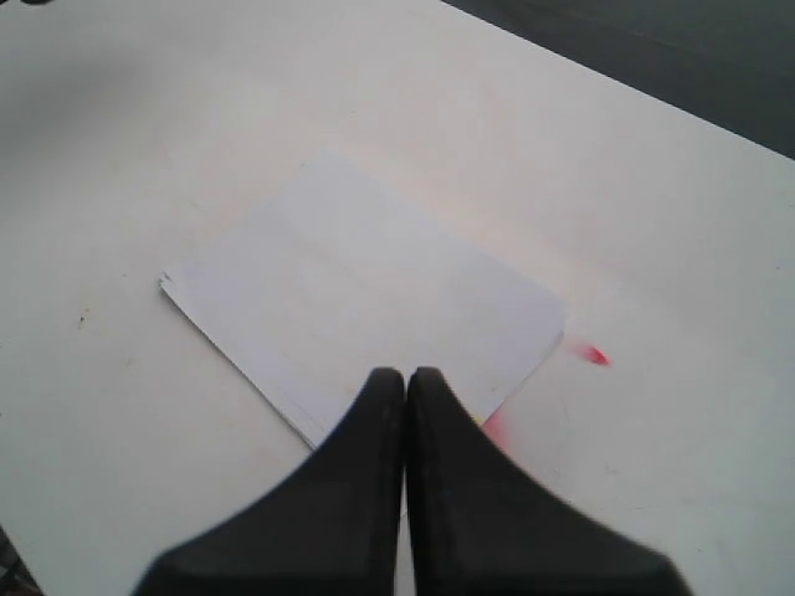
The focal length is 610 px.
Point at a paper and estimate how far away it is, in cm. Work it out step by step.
Pixel: (332, 284)
Edges: (270, 400), (441, 229)
Size in pixels = sqrt((441 - 270)^2 + (400 - 229)^2) = 242 px
Actual size ≈ 22.4 cm
Depth = focal length * actual size / size in pixels = 610 * 22.4 / 242 = 56.5 cm
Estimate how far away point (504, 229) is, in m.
0.59
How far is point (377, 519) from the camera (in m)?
0.07
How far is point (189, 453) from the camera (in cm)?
49.2
